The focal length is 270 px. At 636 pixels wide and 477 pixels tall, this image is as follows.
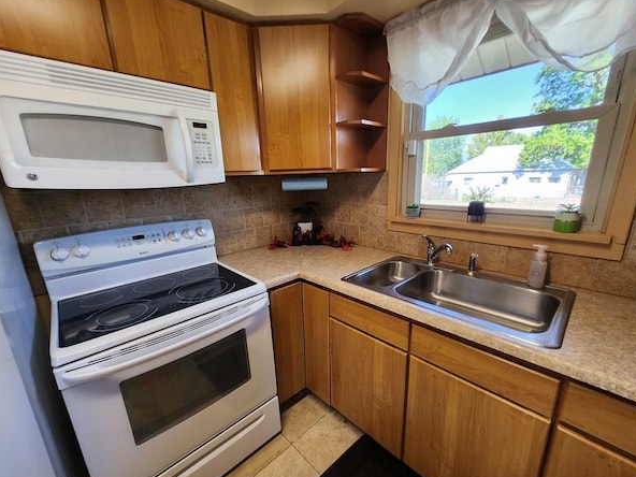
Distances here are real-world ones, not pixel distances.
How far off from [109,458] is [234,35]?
179cm

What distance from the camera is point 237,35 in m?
1.35

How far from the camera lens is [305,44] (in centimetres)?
141

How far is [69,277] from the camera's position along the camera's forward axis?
3.80ft

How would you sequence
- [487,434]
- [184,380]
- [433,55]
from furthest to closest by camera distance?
[433,55] → [184,380] → [487,434]

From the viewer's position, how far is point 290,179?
168 centimetres

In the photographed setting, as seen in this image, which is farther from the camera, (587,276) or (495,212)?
(495,212)

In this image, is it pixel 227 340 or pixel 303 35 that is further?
pixel 303 35

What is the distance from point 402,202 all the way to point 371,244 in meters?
0.35

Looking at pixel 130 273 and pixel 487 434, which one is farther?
pixel 130 273

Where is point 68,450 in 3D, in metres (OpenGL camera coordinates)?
(-0.96, -0.82, -1.05)

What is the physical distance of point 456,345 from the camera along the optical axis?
913 mm

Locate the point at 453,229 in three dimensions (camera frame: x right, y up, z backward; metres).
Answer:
(0.72, 0.05, -1.43)

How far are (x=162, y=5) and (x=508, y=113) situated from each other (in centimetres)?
156

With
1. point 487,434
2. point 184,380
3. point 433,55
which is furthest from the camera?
point 433,55

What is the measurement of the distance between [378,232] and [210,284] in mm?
1055

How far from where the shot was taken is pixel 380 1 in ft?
4.09

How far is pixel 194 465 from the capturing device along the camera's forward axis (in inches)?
44.4

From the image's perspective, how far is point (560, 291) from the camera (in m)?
1.10

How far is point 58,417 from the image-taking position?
3.31ft

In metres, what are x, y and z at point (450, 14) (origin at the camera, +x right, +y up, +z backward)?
(0.57, 0.96, -1.18)

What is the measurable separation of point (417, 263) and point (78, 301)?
159 cm

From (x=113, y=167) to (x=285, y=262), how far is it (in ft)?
2.92
